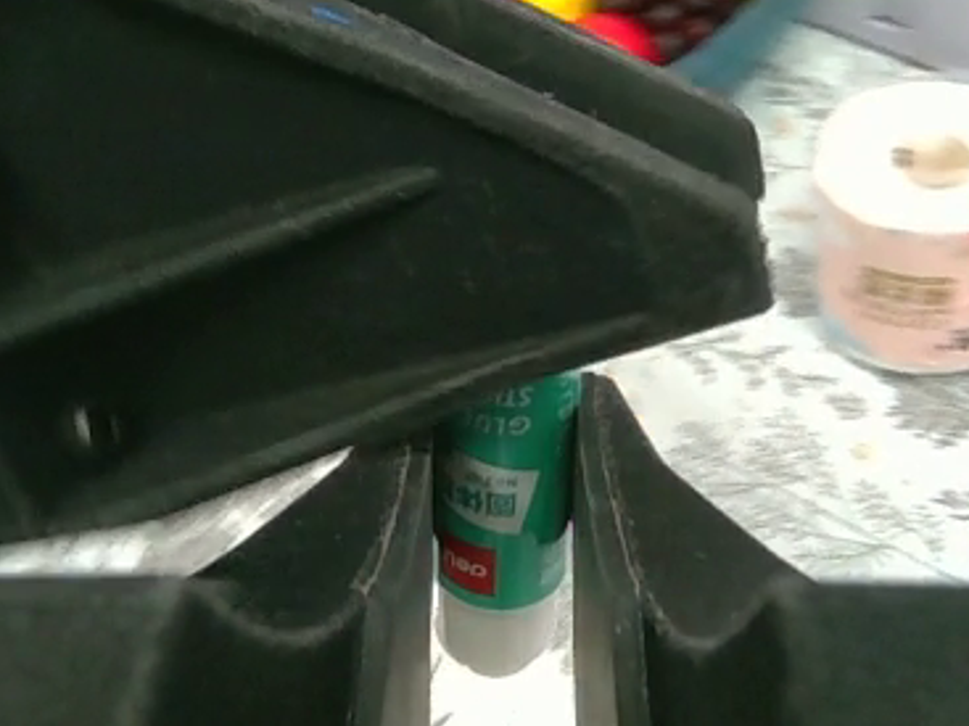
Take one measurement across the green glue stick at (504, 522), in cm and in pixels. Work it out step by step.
Physical size ≈ 1.2 cm
Opposite edges: (433, 517), (567, 528)
Apparent size = √((567 − 433)² + (528 − 517)²) = 134 px
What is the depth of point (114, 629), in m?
0.03
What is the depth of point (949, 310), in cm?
48.3
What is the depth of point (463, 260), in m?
0.10
